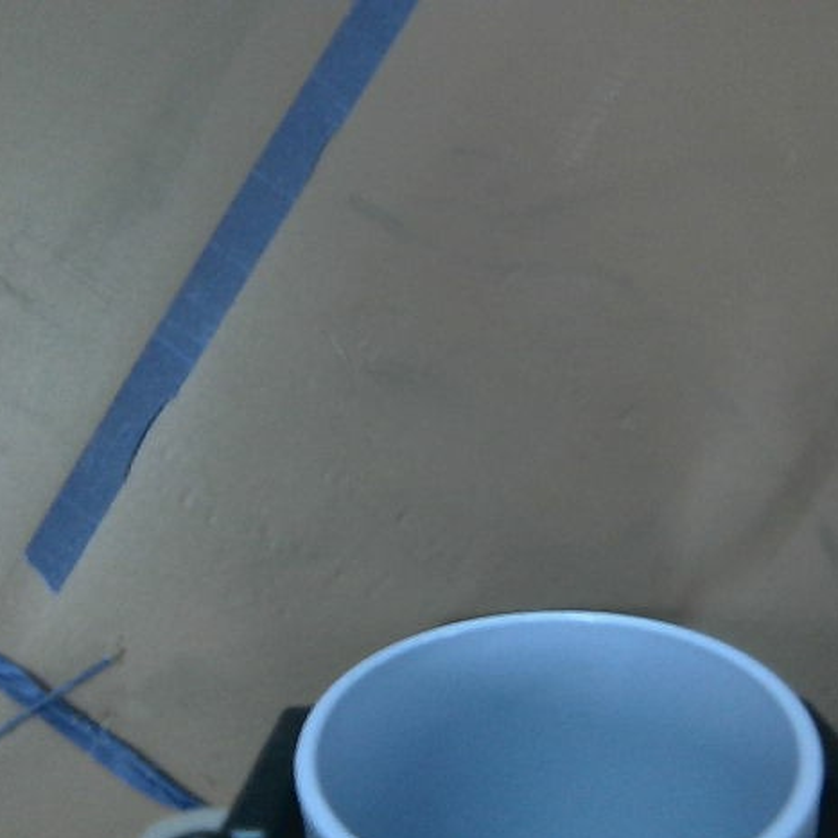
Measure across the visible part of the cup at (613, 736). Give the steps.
Actual span ≈ 7.9 cm
Endpoints: (302, 736), (817, 736)
Apparent span = 817 - 302 = 515 px
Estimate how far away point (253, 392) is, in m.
0.164
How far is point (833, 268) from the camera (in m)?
0.161
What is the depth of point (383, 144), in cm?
15.9
